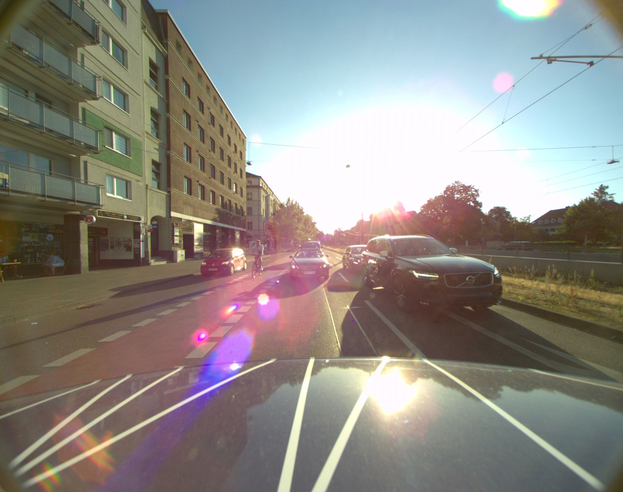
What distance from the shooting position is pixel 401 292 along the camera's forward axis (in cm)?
492

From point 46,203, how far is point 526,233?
93503mm

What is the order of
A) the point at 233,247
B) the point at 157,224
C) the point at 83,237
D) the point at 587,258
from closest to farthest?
the point at 83,237, the point at 587,258, the point at 157,224, the point at 233,247

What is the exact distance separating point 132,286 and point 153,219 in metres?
11.6

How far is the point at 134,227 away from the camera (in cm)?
1535

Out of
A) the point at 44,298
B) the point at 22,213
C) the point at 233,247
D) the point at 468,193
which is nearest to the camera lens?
the point at 44,298

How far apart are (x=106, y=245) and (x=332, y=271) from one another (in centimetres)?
1597

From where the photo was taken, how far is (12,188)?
8.31m

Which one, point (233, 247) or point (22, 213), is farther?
point (233, 247)

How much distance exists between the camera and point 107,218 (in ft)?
41.1

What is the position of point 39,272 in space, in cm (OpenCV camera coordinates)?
(-1460, 127, 1171)

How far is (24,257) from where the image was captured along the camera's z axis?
11136 millimetres

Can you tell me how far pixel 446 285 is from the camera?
3972 mm

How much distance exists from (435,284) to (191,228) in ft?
74.2

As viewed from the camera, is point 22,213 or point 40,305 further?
point 22,213

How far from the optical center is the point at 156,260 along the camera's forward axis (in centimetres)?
1741

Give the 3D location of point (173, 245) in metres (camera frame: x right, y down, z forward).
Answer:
(-11.89, -0.23, 18.73)

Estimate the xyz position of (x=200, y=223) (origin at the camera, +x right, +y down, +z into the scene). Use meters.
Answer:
(-11.79, -2.62, 23.01)

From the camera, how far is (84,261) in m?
11.7

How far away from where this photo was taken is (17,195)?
8.46 m

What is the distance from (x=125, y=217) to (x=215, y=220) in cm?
1319

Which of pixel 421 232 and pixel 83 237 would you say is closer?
pixel 83 237

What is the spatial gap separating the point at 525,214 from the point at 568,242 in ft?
50.5
